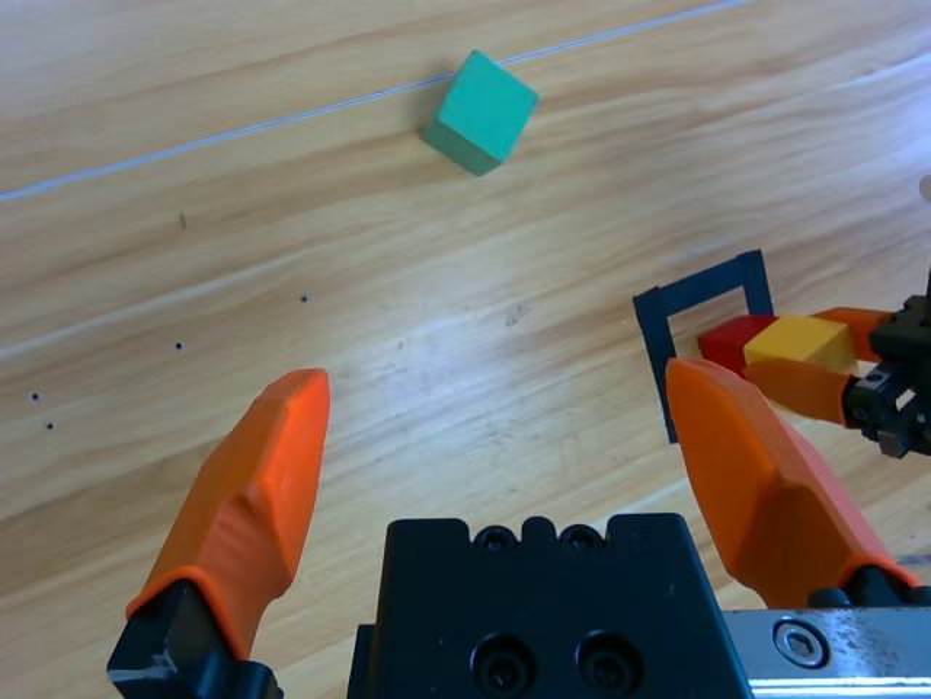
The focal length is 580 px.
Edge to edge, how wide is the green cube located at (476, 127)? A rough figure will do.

Maybe 40 mm.

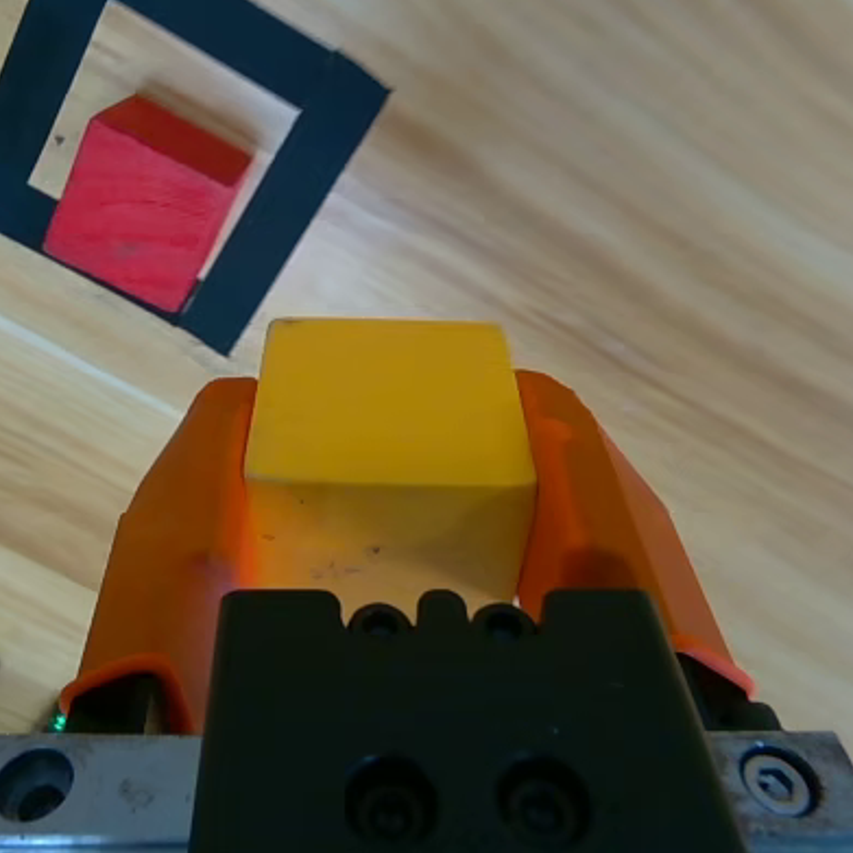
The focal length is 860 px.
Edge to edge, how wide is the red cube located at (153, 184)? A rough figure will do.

Maybe 40 mm.

